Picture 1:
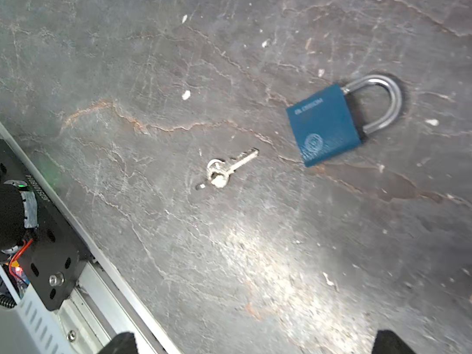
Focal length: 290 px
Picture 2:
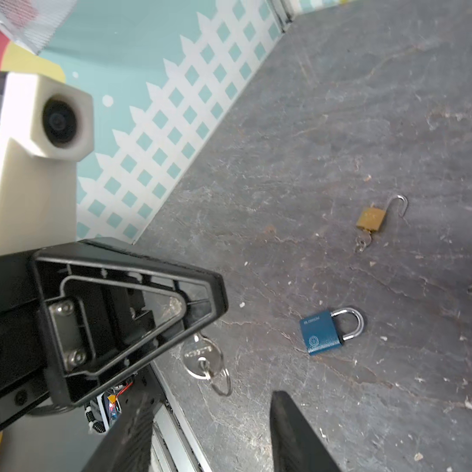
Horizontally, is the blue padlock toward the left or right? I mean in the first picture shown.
right
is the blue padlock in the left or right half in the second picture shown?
right
